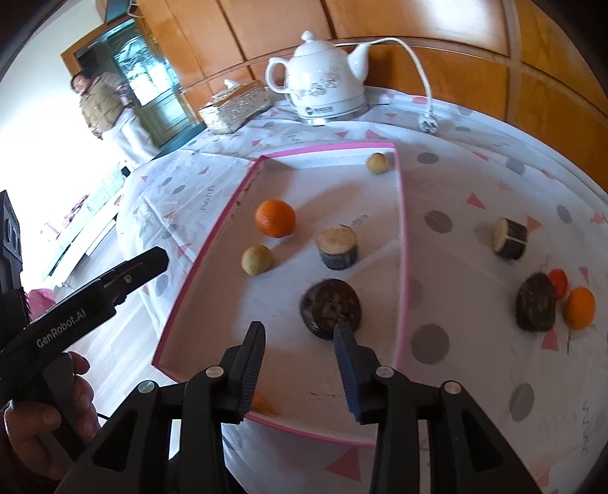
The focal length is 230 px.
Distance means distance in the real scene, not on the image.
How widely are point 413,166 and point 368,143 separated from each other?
6.4 centimetres

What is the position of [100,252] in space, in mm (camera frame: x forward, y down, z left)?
(1642, -127, 1909)

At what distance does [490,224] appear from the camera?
180 millimetres

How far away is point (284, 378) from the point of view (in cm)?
15.9

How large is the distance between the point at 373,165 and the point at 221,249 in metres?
0.200

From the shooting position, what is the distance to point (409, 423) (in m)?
0.050

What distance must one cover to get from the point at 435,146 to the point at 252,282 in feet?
0.973

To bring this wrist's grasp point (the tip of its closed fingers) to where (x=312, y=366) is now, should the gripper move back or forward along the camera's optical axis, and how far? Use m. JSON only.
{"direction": "forward", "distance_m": 0.029}

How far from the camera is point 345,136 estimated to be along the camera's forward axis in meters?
0.328

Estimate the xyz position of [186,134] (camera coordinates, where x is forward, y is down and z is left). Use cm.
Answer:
(72.4, -50.6, 43.2)

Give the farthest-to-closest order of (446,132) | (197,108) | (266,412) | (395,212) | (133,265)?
(197,108) → (446,132) → (395,212) → (266,412) → (133,265)

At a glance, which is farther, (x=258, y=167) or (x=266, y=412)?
(x=258, y=167)

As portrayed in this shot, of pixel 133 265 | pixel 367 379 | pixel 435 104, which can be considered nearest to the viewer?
pixel 367 379

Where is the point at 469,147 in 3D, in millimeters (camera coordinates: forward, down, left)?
(229, -165, -237)

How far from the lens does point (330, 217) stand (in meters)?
0.236

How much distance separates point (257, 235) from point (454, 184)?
23.9cm

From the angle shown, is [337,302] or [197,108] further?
[197,108]

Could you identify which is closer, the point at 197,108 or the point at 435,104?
the point at 435,104

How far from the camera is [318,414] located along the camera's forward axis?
0.452 ft

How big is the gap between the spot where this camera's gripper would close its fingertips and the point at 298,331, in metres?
0.051

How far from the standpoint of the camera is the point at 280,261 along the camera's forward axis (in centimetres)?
22.2

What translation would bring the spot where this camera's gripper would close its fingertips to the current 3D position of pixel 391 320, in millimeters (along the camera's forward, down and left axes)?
(31, 4, -68)

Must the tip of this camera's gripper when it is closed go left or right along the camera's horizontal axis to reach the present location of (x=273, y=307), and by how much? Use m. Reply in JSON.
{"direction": "left", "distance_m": 0.023}

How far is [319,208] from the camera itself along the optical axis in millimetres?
248

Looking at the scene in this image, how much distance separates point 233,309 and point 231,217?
113mm

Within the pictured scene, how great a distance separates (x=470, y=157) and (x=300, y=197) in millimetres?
239

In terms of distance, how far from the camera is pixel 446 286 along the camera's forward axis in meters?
0.164
